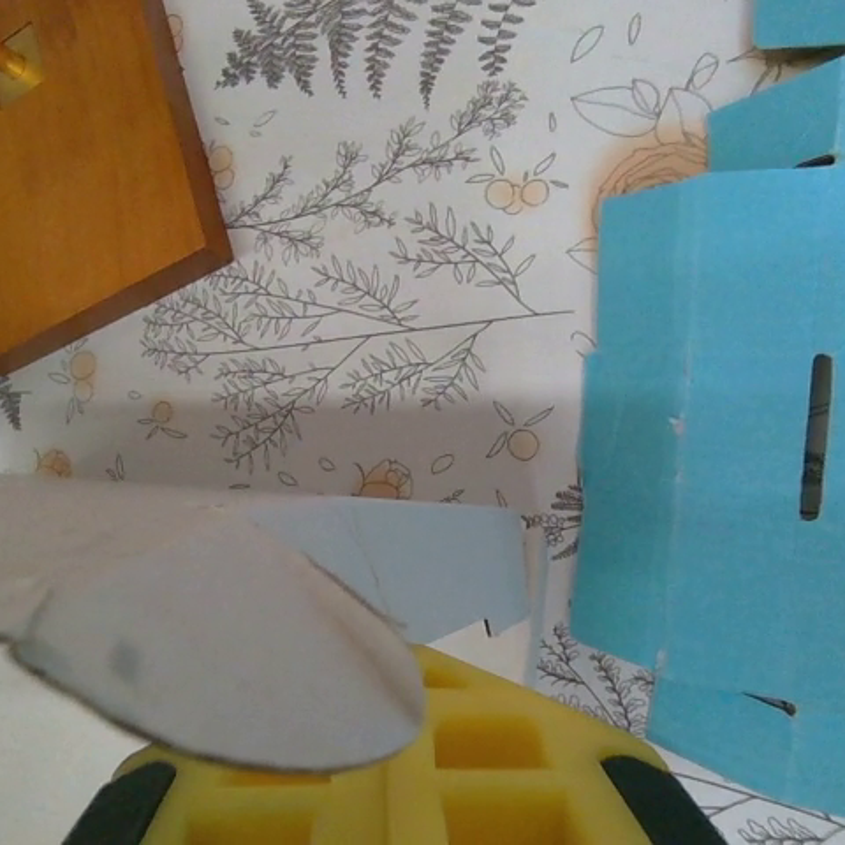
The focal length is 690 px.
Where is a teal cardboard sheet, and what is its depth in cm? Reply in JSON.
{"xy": [778, 615], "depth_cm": 16.3}
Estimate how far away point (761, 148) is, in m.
0.174
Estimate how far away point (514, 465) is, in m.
0.207
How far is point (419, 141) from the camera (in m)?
0.222
